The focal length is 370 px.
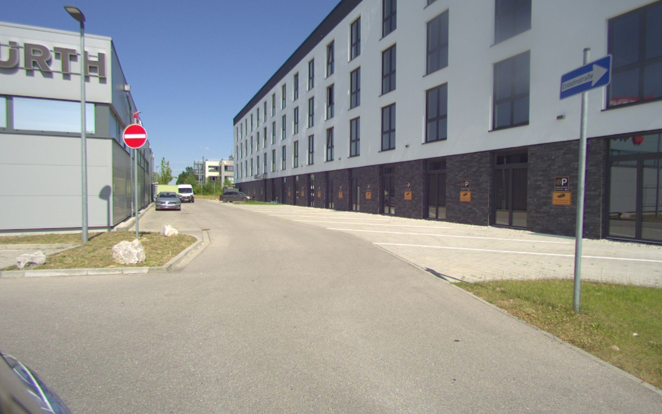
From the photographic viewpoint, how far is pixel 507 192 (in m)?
14.1

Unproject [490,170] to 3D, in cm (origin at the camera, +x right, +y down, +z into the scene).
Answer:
(616, -136, 1433)

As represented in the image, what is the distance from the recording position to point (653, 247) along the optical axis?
341 inches

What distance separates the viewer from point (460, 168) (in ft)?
51.2

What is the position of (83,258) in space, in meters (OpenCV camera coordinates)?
(-4.67, 0.95, 7.09)

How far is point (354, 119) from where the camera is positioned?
976 inches

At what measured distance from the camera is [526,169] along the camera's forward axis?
1331cm

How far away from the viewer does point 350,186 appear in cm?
2552

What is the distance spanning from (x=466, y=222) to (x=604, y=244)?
6220 mm

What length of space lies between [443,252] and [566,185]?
19.7 feet

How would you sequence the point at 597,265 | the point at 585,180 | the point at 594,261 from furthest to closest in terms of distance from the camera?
the point at 585,180, the point at 594,261, the point at 597,265

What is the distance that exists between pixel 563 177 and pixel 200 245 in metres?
11.0

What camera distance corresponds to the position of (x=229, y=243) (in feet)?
32.7

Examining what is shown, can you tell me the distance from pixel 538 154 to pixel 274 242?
30.0 feet

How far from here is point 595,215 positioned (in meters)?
10.8

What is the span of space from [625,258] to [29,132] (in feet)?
54.9

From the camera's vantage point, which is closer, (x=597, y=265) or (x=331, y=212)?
(x=597, y=265)

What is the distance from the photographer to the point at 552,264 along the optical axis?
680 centimetres

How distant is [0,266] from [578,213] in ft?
46.2

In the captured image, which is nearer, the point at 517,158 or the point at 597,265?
the point at 597,265

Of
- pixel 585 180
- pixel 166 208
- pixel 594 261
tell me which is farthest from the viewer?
pixel 166 208

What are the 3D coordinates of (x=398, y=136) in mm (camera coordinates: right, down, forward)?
(3594, -3639, 19817)

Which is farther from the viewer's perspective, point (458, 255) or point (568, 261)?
point (458, 255)
